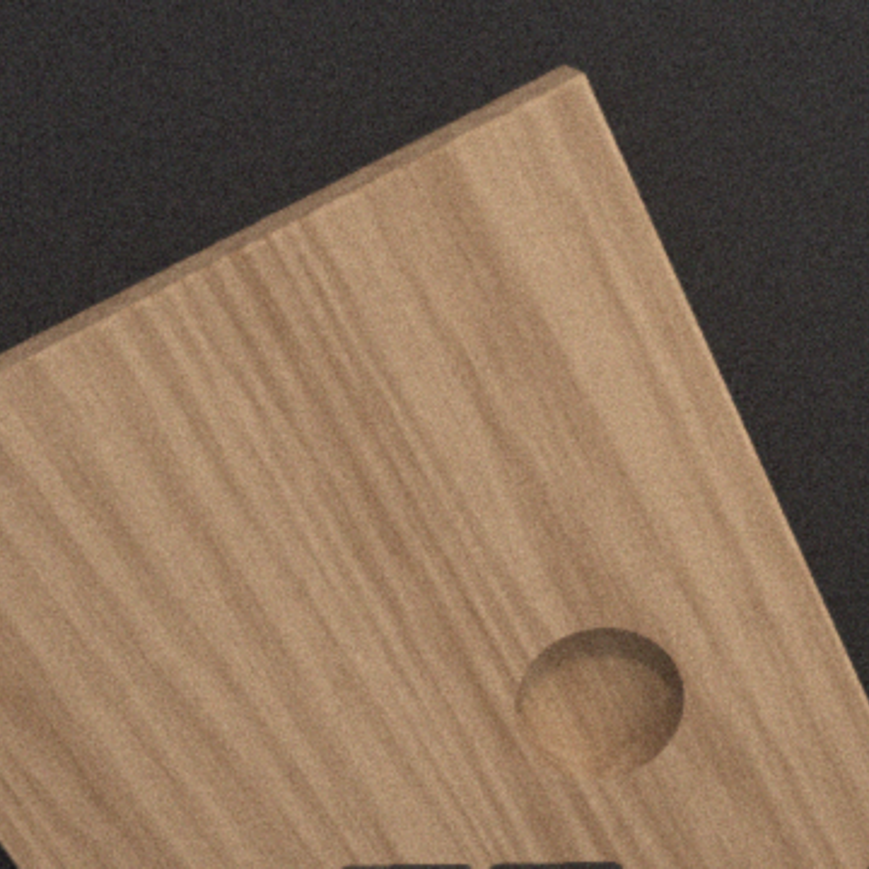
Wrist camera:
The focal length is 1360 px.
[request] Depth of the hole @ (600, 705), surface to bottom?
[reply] 0.5 cm
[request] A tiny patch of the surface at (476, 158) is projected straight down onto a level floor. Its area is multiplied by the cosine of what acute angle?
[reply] 0°
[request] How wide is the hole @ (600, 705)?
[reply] 1.6 cm
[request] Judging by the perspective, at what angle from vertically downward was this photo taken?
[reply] 19°
